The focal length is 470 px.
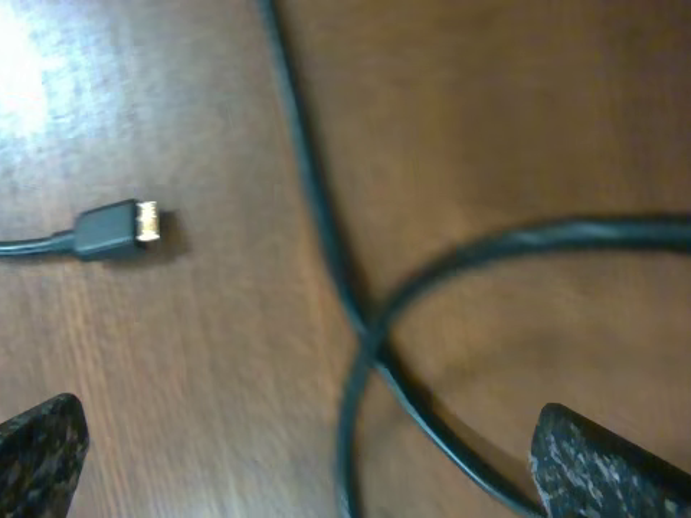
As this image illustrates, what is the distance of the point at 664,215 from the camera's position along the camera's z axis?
0.141 metres

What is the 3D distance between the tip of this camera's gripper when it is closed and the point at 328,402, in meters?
0.050

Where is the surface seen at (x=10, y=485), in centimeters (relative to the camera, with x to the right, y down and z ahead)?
(-5.1, 3.5, 6.8)

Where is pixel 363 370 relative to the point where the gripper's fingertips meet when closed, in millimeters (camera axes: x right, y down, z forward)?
(12, 0, 48)

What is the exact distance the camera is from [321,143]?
0.144 metres

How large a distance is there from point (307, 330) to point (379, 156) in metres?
0.058

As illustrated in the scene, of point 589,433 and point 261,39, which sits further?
point 261,39

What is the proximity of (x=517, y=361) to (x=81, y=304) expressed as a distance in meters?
0.137

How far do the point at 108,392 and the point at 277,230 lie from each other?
2.96 inches

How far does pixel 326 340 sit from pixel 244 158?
62 millimetres

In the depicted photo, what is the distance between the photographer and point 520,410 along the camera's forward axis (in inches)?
5.59

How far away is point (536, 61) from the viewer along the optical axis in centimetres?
14.2

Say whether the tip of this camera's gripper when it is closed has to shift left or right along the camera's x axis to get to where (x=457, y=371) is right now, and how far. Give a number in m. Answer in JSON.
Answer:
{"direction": "right", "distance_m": 0.040}

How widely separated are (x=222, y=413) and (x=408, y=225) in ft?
0.270

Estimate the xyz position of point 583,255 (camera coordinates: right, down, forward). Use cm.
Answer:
(7.0, -0.1, 14.2)

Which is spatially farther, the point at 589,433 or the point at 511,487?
the point at 511,487

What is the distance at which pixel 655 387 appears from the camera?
141 millimetres

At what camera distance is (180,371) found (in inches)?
5.70

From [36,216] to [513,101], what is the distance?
155 mm

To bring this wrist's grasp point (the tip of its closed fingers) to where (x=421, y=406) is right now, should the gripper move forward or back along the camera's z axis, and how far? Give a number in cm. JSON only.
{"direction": "forward", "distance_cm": 4.7}

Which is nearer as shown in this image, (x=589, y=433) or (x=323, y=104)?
(x=589, y=433)

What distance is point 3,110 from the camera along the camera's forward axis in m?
0.147

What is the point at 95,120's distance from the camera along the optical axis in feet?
0.478

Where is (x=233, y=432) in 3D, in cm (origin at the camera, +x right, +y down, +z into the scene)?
(-3.5, 5.4, 14.4)

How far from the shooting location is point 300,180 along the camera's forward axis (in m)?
0.144
